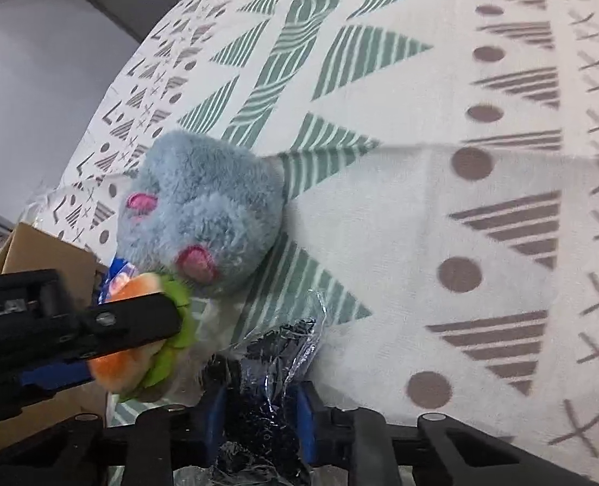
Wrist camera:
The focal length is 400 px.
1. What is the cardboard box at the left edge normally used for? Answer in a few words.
Storing or shipping things
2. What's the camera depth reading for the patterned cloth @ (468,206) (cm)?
15.5 cm
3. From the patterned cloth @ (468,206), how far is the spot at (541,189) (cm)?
3.2 cm
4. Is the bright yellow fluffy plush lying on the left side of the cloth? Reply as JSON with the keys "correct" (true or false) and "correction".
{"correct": false, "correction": "The fluffy plush is light blue with pink patches, not bright yellow."}
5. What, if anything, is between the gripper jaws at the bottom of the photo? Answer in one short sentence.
A black item wrapped in clear plastic is between the jaws.
